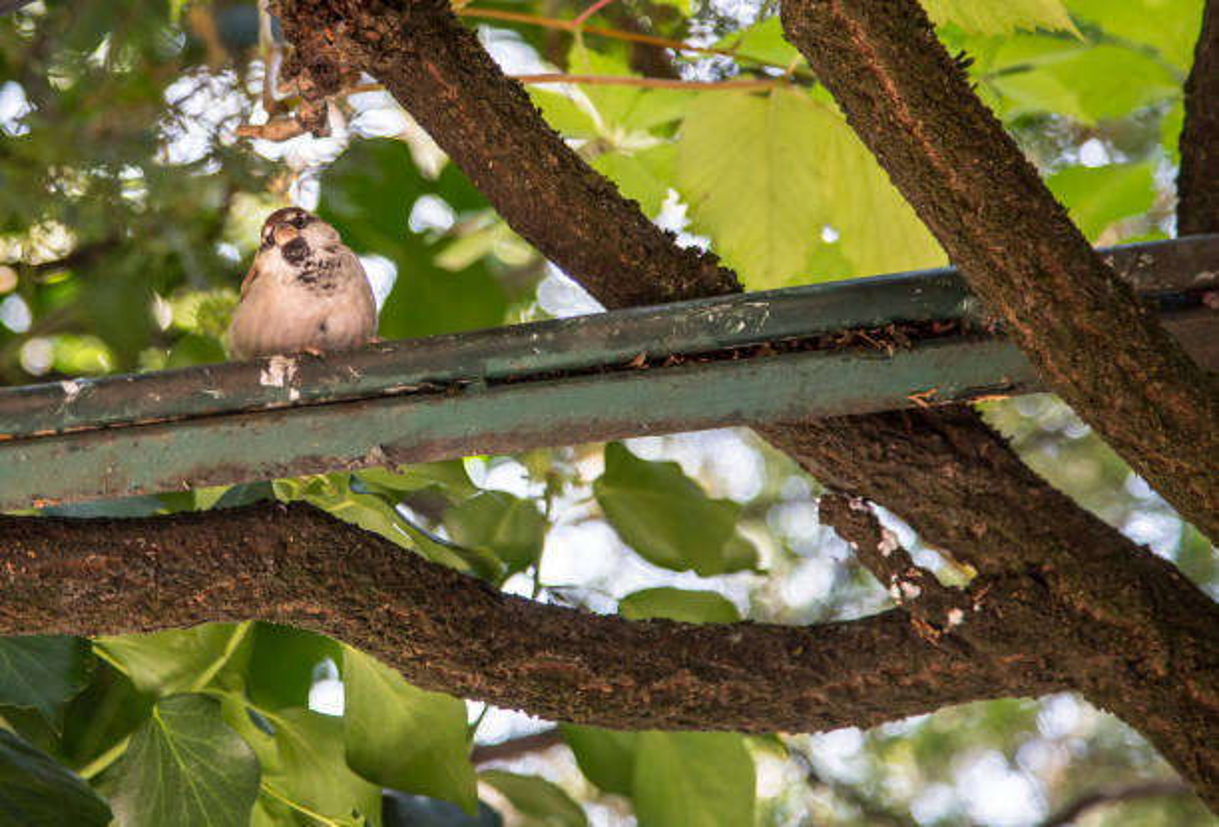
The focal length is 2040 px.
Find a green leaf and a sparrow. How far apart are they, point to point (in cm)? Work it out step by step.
Green leaf: at (791, 190), depth ≈ 97.9 cm
Sparrow: at (301, 291), depth ≈ 99.2 cm
Gap in the image plane ≈ 24.2 cm
Depth gap = 99.2 − 97.9 = 1.3 cm
Straight-line distance = √(gap in the image plane² + depth gap²) = √(24.2² + 1.3²) = 24.2 cm
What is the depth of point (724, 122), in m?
0.969
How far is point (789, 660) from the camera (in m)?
0.871
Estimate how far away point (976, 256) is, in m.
0.769
